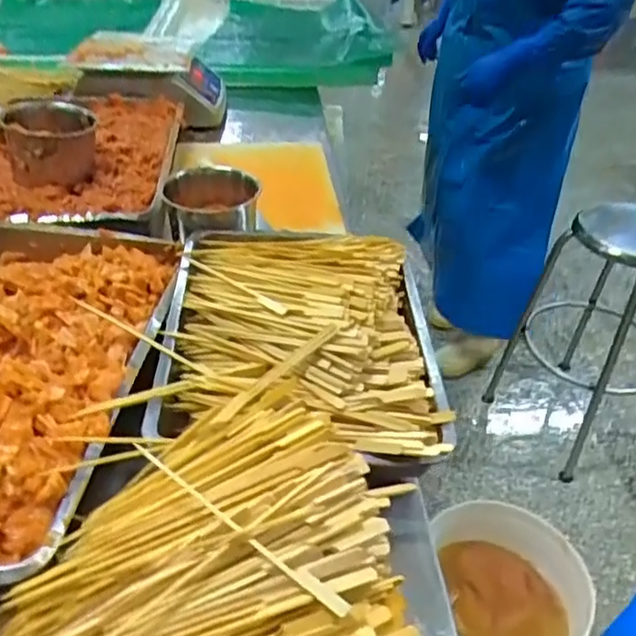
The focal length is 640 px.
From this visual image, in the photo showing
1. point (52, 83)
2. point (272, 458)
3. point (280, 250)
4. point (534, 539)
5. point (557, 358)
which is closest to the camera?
point (272, 458)

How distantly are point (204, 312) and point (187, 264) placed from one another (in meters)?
0.114

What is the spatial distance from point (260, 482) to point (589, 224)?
3.952 ft

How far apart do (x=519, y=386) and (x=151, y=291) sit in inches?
59.28

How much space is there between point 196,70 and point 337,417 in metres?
1.186

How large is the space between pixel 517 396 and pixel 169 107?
1341 millimetres

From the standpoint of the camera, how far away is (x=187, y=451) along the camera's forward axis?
548mm

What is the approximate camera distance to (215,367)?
0.668 m

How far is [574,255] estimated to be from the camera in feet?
7.598

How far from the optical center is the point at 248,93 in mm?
1724

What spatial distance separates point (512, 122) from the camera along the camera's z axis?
1442 millimetres

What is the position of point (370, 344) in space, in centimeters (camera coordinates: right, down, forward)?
(5.3, 2.7, 64.3)

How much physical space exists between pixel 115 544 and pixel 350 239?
18.62 inches

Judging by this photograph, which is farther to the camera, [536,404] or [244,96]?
[536,404]

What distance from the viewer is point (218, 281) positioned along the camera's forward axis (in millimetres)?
748

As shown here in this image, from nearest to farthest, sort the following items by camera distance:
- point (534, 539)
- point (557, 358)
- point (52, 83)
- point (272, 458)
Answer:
point (272, 458) → point (534, 539) → point (52, 83) → point (557, 358)

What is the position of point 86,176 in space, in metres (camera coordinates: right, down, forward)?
(-0.366, -0.223, 1.005)

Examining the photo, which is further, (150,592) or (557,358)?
(557,358)

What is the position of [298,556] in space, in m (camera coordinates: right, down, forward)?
(-0.014, 0.169, 0.452)

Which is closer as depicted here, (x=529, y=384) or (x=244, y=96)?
(x=244, y=96)

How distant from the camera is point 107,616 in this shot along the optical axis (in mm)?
449

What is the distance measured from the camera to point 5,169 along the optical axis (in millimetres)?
1117

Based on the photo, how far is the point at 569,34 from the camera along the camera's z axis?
118.3 cm
